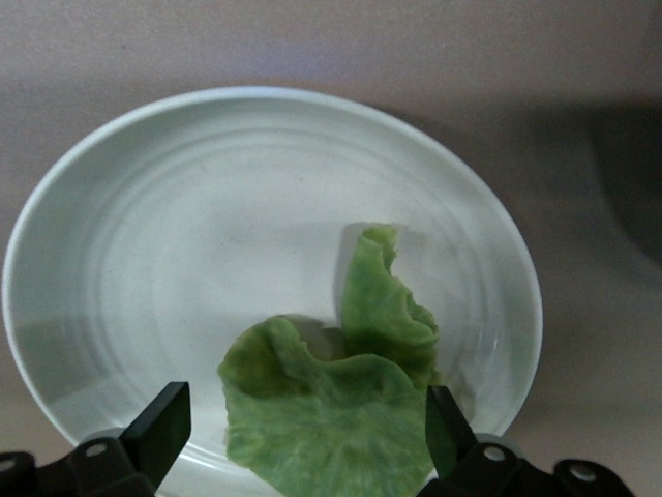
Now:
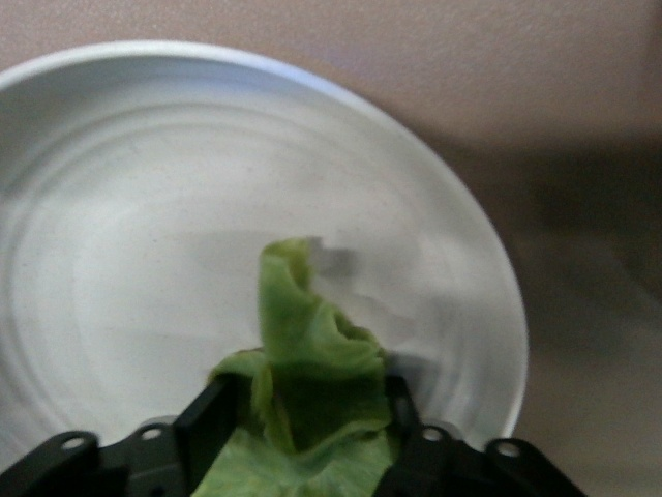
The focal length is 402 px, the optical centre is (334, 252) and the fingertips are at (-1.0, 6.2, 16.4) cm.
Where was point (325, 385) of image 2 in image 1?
[384, 350]
